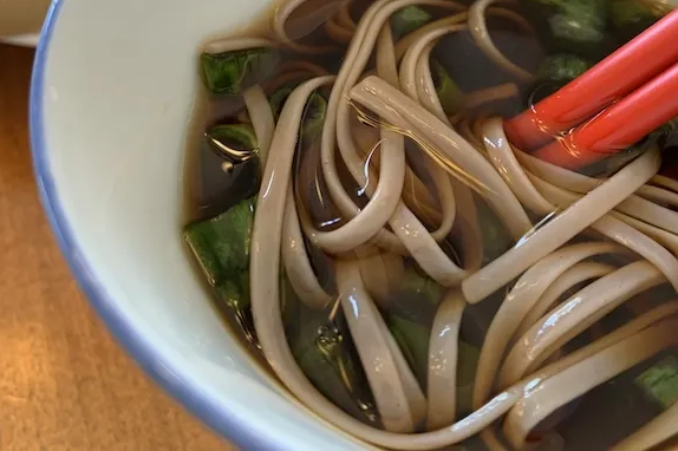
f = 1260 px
- distance camera the chopped green onion at [226, 252]
- The depth at the chopped green onion at [226, 252] is 15.0 cm.
- distance camera the noodle bundle in broth at [487, 224]
- The depth at the noodle bundle in broth at [487, 224] is 16.3 cm.
- distance camera the spot at pixel [320, 36]
- The depth at the spot at pixel [320, 36] is 18.1 cm.
